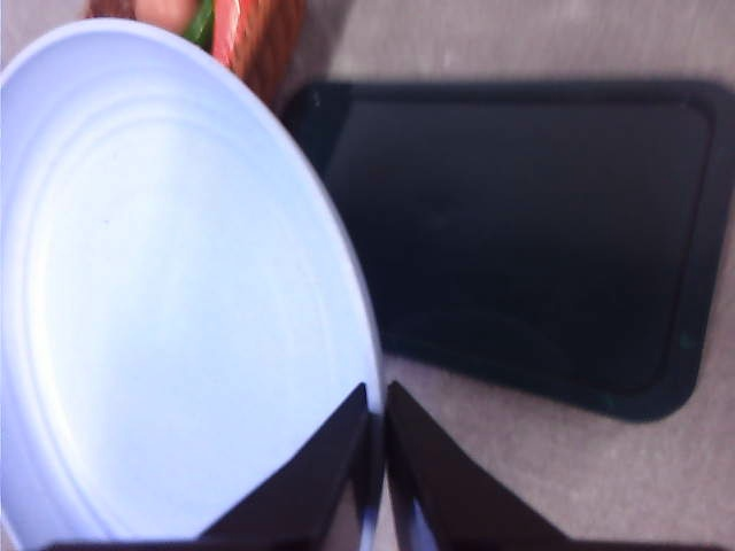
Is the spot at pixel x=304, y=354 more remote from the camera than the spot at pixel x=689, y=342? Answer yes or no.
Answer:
no
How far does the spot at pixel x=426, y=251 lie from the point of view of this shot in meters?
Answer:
around 0.291 meters
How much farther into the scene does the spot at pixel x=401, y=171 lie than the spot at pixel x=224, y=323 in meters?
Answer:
around 0.162 meters
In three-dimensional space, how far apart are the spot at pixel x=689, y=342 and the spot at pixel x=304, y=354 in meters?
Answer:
around 0.174 meters
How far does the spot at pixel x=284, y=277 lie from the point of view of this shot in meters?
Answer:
around 0.137 meters
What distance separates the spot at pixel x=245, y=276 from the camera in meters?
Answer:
around 0.144 meters
